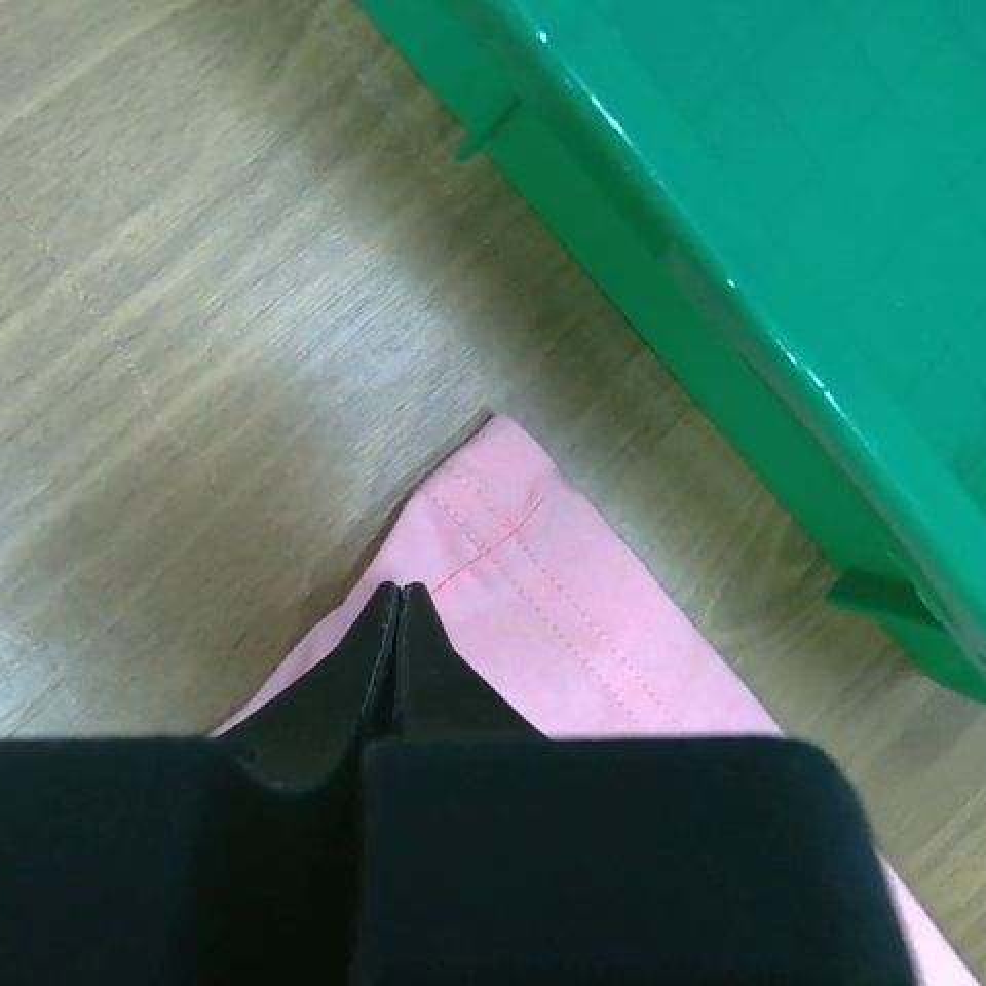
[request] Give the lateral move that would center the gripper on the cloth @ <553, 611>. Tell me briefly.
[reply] Maybe 3.2 cm to the right.
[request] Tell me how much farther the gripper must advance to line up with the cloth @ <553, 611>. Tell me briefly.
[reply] 1.3 cm ahead.
